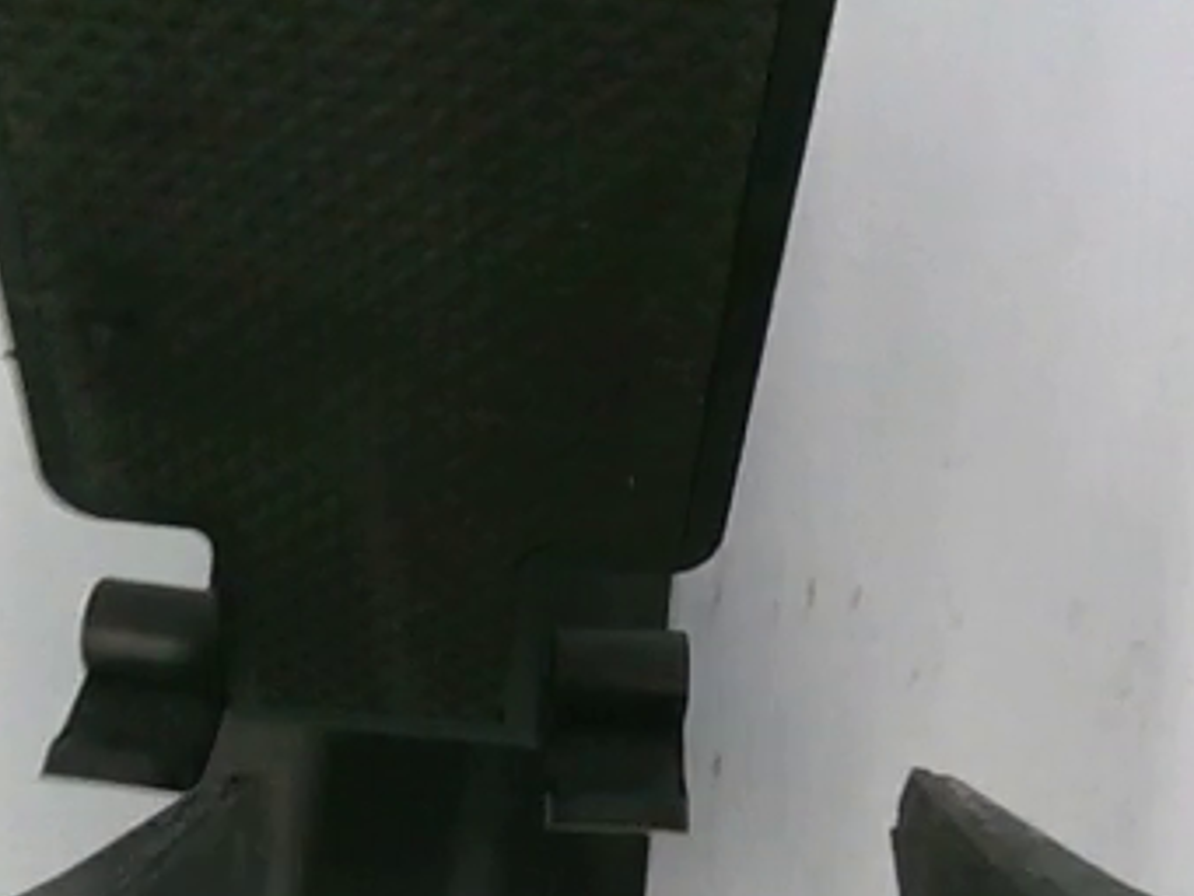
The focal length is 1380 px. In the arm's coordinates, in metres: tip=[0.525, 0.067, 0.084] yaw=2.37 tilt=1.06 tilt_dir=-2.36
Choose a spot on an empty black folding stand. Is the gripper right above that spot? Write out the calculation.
Empty black folding stand: at (376, 260)
Going straight down, the gripper lands at: (582, 804)
Offset right in the image: about -0.017 m
Offset up in the image: about 0.042 m
Image right, in the arm's axes = (cos(yaw), sin(yaw)) = (cos(2.37), sin(2.37)) = (-0.717, 0.697)
Image up, in the arm's axes = (-sin(yaw), cos(yaw)) = (-0.697, -0.717)
Move = offset right * image right + offset up * image up = -0.017 * (-0.717, 0.697) + 0.042 * (-0.697, -0.717) = (-0.017, -0.042) m
Goal = tip + move = (0.525, 0.067) + (-0.017, -0.042) = (0.508, 0.025) m
Distance to move = sqrt((-0.017)^2 + (-0.042)^2) = 0.045 m
Lined up (within 0.02 m)? 0.045 >= 0.02, so no
